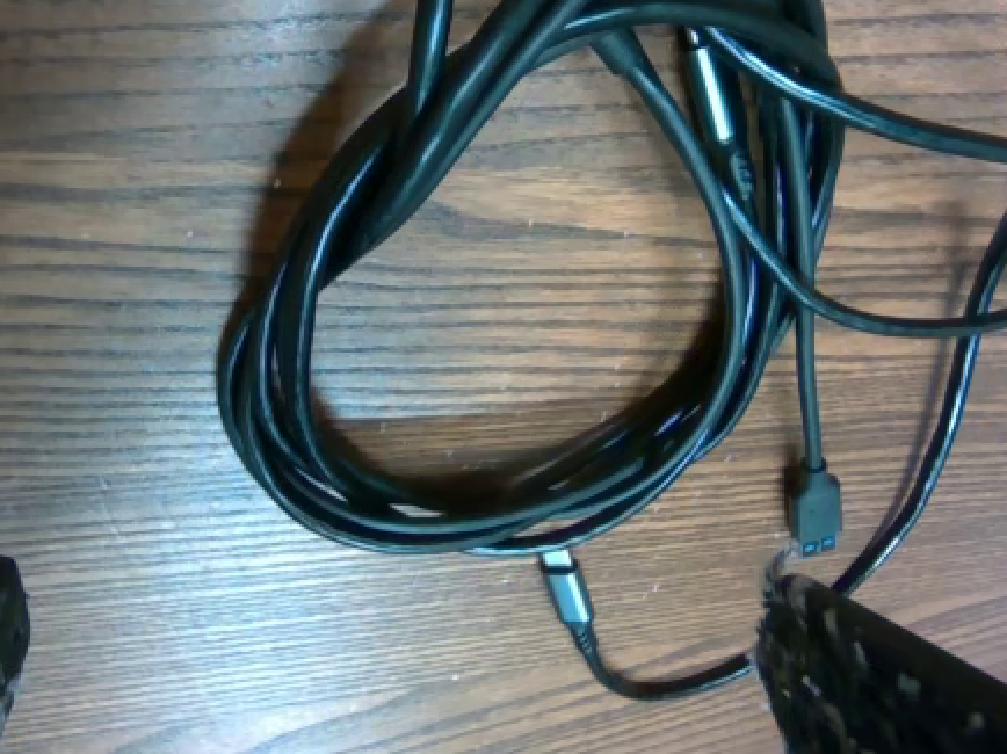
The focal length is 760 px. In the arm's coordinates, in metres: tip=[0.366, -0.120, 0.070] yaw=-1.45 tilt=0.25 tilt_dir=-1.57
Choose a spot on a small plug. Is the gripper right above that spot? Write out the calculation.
Small plug: pixel (815, 523)
Going straight down, the gripper lands at: (320, 362)
Gap right in the picture ≈ 0.149 m
Gap up in the picture ≈ -0.079 m
Picture right, in the arm's axes = (cos(yaw), sin(yaw)) = (cos(-1.45), sin(-1.45)) = (0.121, -0.993)
Picture up, in the arm's axes = (-sin(yaw), cos(yaw)) = (0.993, 0.121)
Move = gap right × picture right + gap up × picture up = 0.149 × (0.121, -0.993) + (-0.079) × (0.993, 0.121) = (-0.060, -0.158) m
New position = tip + move = (0.366, -0.120) + (-0.060, -0.158) = (0.306, -0.278) m
Distance to move = √((-0.060)² + (-0.158)²) = 0.169 m
Lined up (within 0.02 m)? 0.169 ≥ 0.02, so no
